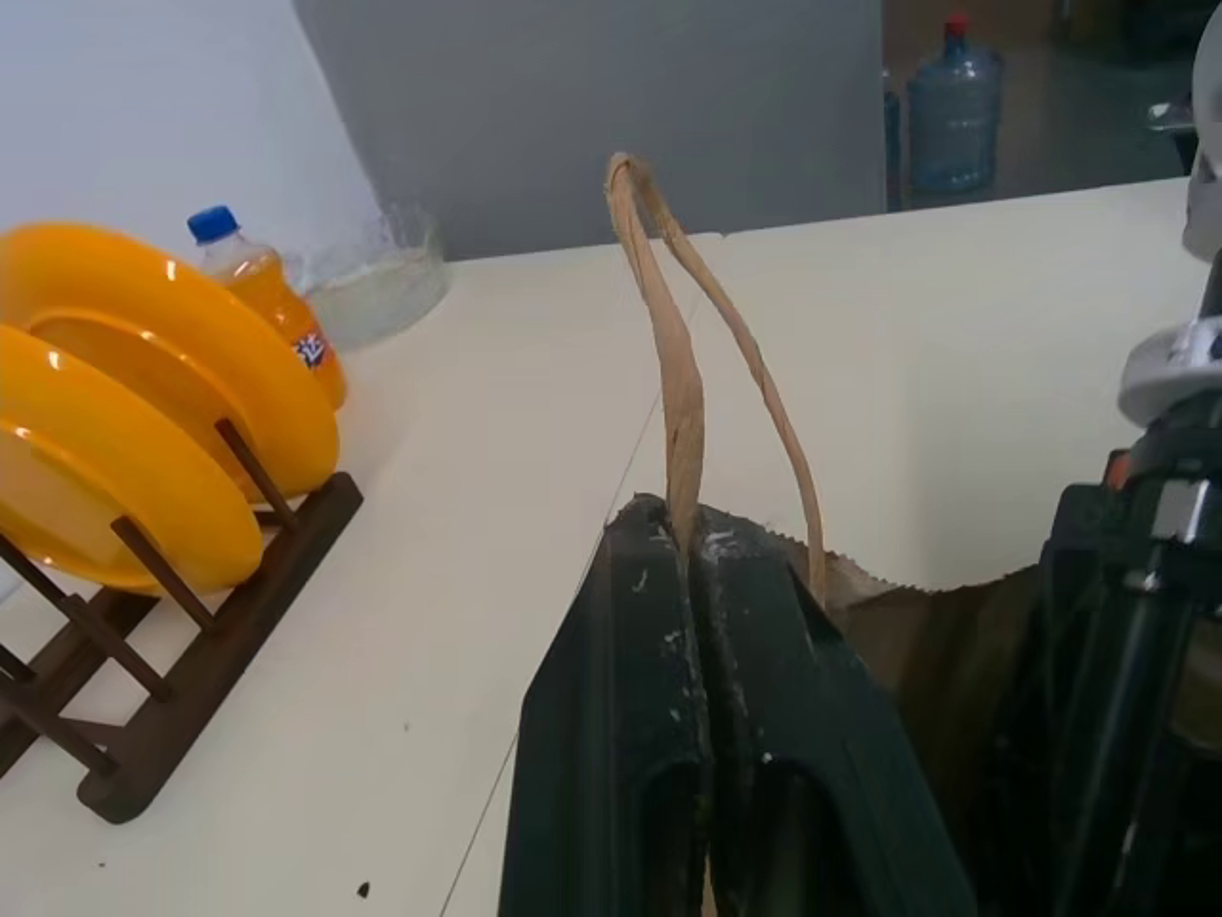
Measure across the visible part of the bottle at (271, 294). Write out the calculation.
Real size ≈ 14.2 cm
Edges: (196, 215), (340, 367)
Size in the image = √((340 − 196)² + (367 − 215)²) = 209 px
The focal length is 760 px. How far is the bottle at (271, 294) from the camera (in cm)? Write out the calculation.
Distance = focal length × real size / size in the image = 760 × 14.2 / 209 = 51.6 cm
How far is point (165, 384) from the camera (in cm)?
37.9
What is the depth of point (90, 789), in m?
0.318
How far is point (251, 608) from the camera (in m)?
0.386
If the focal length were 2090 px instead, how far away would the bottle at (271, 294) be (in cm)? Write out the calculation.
Distance = focal length × real size / size in the image = 2090 × 14.2 / 209 = 142.0 cm
